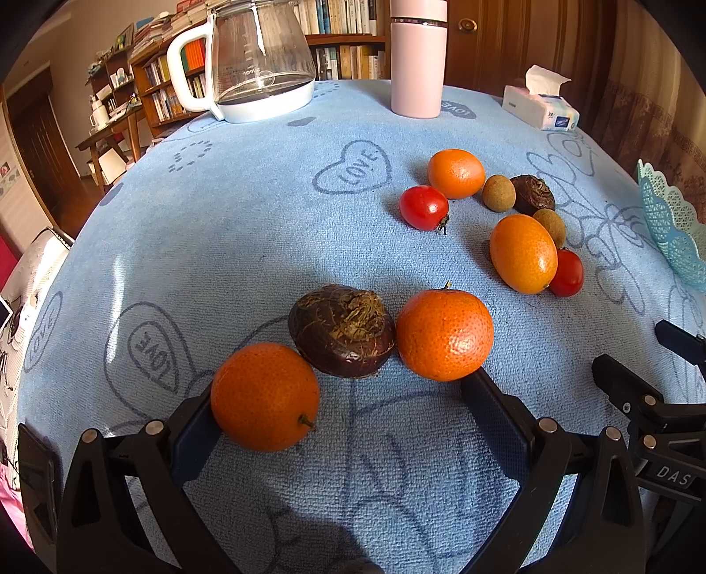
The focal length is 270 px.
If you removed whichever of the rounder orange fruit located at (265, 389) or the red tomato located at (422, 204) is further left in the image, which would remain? the red tomato
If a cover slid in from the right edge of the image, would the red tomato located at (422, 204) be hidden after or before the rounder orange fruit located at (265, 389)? before
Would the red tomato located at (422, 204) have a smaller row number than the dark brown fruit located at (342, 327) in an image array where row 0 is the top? yes
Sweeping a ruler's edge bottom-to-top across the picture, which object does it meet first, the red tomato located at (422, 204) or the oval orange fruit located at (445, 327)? the oval orange fruit
